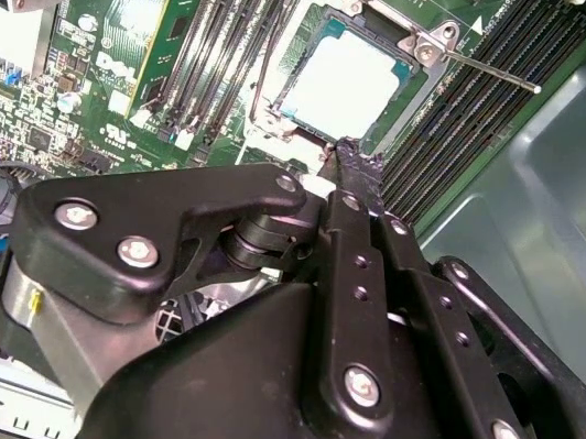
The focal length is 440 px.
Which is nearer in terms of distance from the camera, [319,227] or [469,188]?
[319,227]

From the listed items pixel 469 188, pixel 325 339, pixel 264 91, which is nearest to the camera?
pixel 325 339

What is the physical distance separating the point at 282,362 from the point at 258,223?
0.044 meters

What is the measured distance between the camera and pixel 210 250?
0.355 ft

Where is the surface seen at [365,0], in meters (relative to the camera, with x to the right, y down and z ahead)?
(0.031, -0.096, 0.185)

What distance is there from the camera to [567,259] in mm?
163

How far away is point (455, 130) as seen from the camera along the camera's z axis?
0.725ft

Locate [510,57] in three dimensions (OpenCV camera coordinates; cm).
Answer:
(10.1, -7.5, 19.5)

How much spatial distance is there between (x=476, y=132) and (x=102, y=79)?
193 millimetres

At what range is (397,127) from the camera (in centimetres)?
22.3

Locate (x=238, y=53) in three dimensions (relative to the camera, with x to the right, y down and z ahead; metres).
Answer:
(-0.026, -0.080, 0.208)

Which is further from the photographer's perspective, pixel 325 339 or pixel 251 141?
pixel 251 141

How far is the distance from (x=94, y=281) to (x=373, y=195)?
93 millimetres

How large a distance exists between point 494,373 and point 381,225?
2.08 inches

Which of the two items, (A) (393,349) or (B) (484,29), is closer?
(A) (393,349)

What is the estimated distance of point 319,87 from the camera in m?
0.208

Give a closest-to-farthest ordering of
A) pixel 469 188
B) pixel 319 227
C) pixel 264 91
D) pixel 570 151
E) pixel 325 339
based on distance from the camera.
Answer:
1. pixel 325 339
2. pixel 319 227
3. pixel 570 151
4. pixel 264 91
5. pixel 469 188

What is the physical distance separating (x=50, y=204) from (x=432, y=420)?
7.1cm

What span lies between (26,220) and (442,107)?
19.2 cm

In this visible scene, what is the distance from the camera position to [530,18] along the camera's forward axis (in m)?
0.185

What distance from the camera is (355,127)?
0.219 m

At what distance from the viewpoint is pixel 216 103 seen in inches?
8.84

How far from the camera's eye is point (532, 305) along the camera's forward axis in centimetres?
16.9
